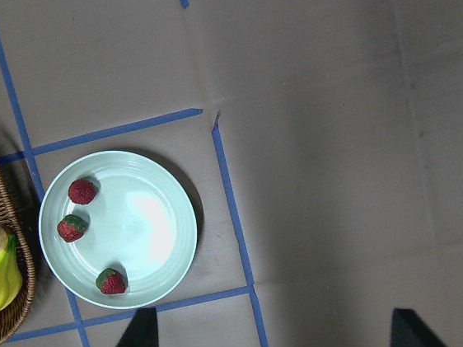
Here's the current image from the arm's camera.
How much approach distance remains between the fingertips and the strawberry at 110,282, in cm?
About 29 centimetres
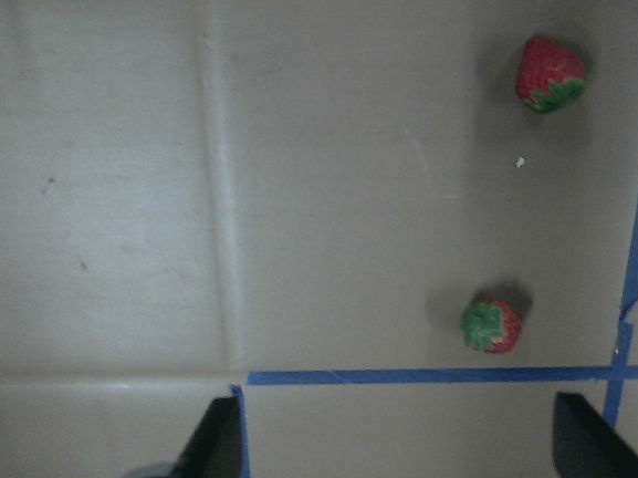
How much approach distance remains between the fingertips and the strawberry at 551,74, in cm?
About 9 centimetres
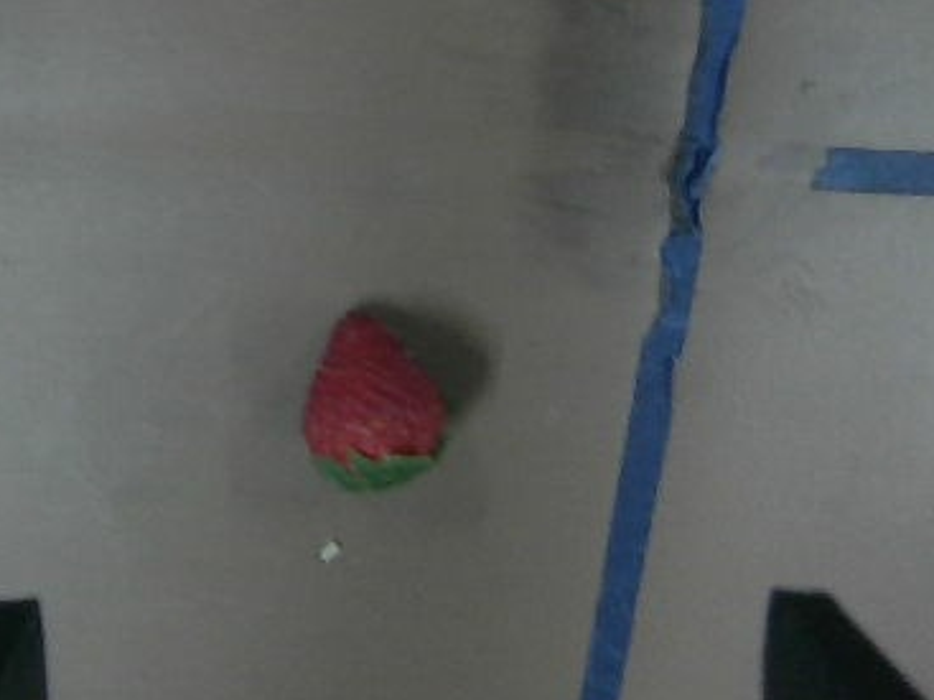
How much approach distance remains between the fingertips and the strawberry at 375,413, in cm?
About 7 centimetres
